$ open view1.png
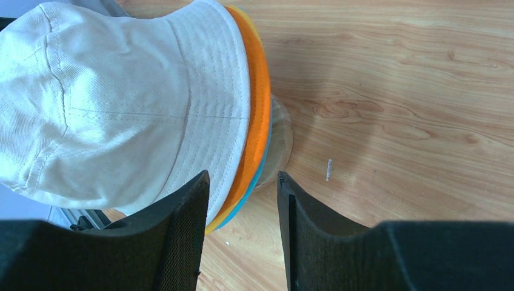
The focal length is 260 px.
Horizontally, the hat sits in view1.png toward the left.
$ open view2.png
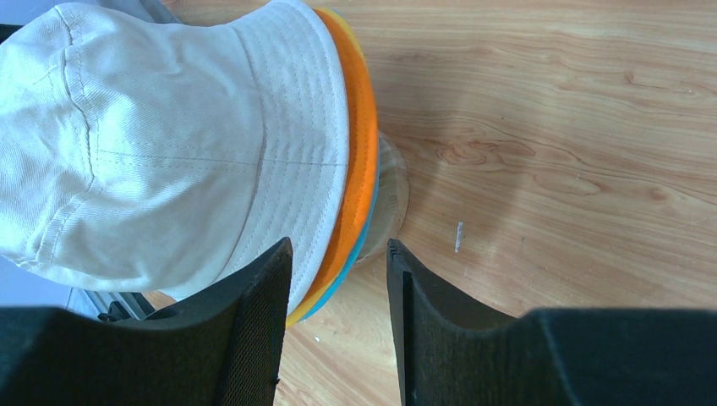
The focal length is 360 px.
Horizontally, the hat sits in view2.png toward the left.
